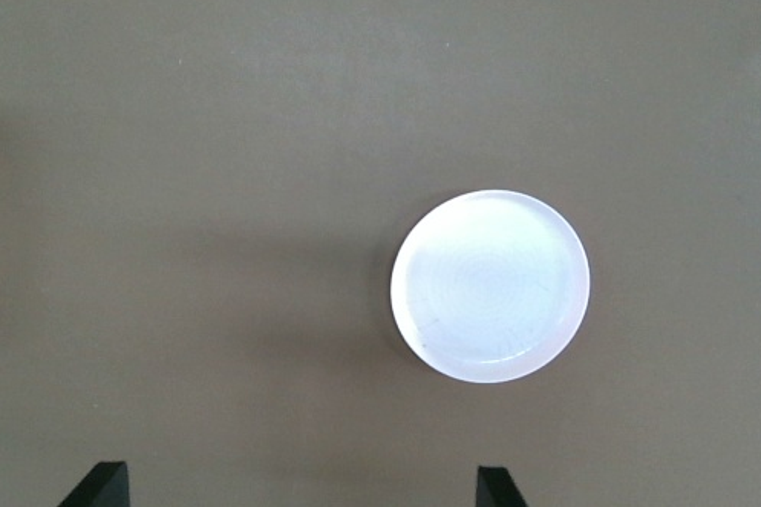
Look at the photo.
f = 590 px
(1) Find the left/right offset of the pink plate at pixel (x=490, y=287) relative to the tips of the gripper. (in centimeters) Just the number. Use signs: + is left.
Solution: -15.2
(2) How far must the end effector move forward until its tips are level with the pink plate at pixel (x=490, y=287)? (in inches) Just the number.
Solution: 15.8
